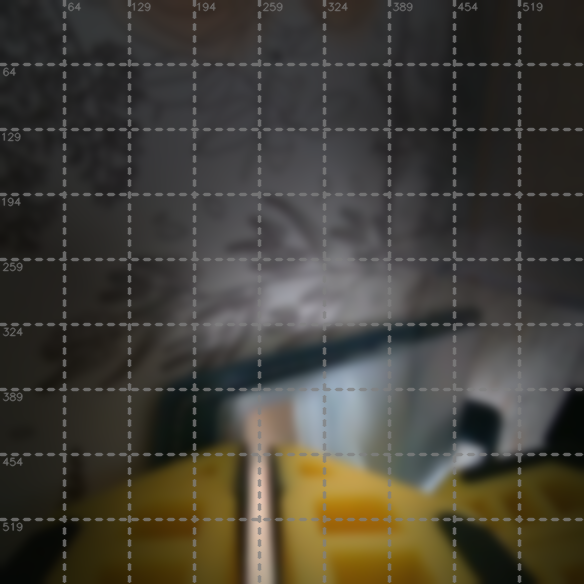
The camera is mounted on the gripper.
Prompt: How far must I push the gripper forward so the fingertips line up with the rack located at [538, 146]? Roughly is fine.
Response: 6 centimeters

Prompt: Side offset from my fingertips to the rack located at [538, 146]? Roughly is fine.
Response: right: 7 centimeters

